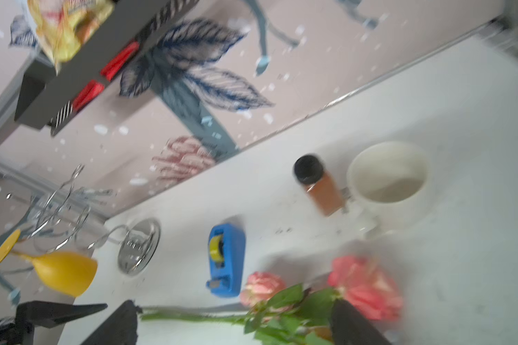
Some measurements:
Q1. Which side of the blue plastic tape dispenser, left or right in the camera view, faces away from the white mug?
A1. Left

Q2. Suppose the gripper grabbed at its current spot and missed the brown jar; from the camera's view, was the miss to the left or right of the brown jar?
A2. Left

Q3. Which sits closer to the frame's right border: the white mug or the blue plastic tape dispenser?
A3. The white mug

